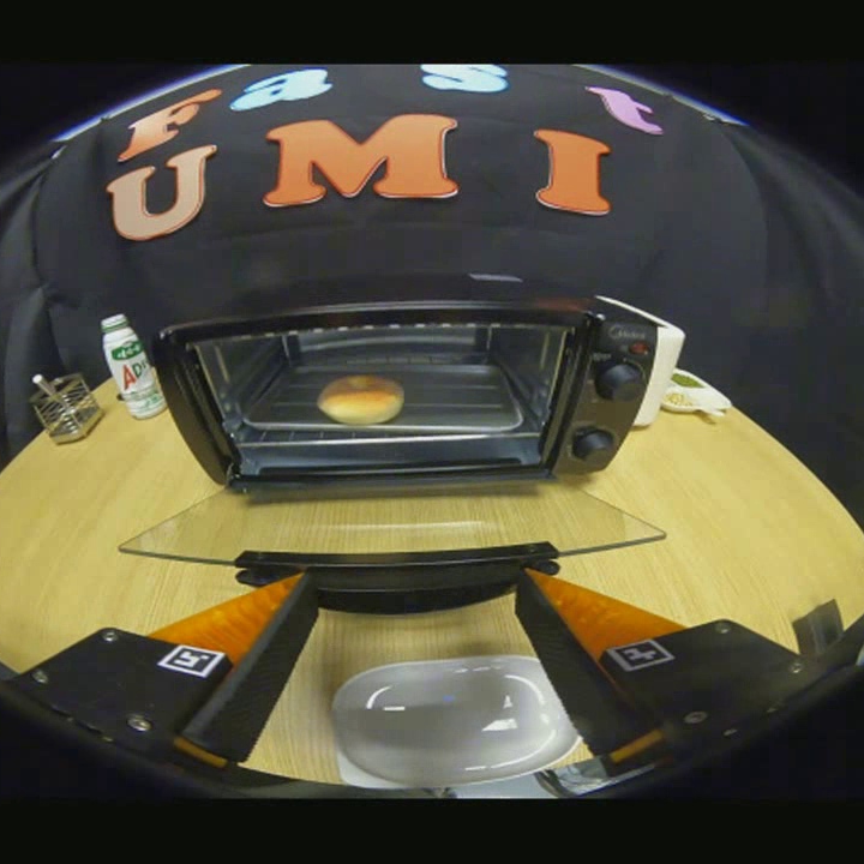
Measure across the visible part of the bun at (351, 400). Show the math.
Real size ~ 7.9 cm
Edges: (317, 400), (403, 400)
Size in the image = 403 - 317 = 86 px
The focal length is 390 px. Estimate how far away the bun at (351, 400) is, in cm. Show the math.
Distance from the camera = focal length * real size / size in the image = 390 * 7.9 / 86 = 35.8 cm
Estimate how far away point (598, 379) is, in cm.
25.7
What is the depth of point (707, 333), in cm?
76.4
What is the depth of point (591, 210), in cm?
61.3
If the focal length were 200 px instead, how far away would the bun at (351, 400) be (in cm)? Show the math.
Distance from the camera = focal length * real size / size in the image = 200 * 7.9 / 86 = 18.4 cm
